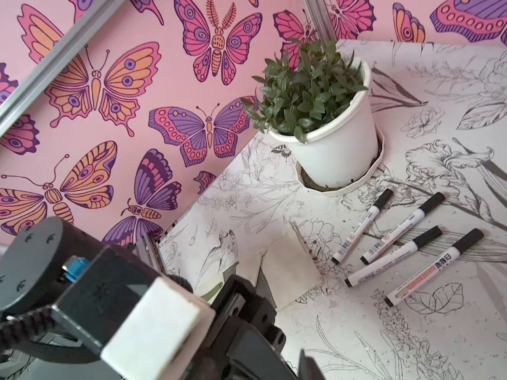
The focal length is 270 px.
(1) Which side should I shove the plant pot at 336,153 from, right or left, so it slides out of the frame across the more distant side edge?
Solution: right
(2) Gripper yanks the black pen cap at 436,199 sideways, camera view: which way does it go, left or right?
Solution: left
(3) Relative to the black pen cap at 436,199, is a leftward gripper move in the camera view a move toward or away from it?
Solution: away from
